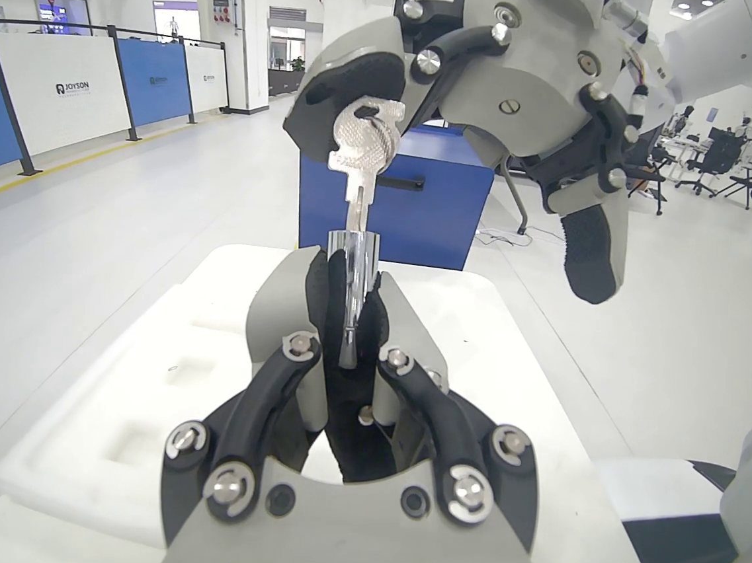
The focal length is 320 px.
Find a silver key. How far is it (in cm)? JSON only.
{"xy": [370, 141], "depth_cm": 11.7}
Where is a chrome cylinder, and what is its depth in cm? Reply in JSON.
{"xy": [360, 247], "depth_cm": 11.7}
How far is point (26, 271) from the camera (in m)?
1.490
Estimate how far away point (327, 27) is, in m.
6.134
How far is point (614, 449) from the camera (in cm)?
103.0
